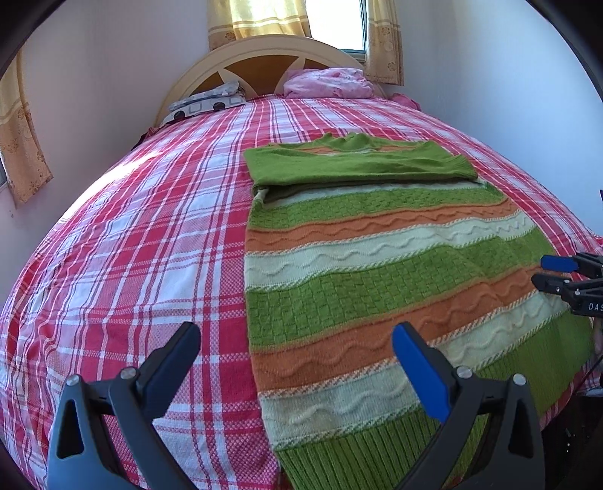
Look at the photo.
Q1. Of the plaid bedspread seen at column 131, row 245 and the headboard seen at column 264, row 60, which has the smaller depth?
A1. the plaid bedspread

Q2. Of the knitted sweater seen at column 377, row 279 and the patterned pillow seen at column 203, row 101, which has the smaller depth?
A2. the knitted sweater

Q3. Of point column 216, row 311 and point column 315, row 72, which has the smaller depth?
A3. point column 216, row 311

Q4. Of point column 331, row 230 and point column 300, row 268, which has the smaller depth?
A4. point column 300, row 268

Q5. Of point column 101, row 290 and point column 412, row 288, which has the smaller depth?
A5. point column 412, row 288

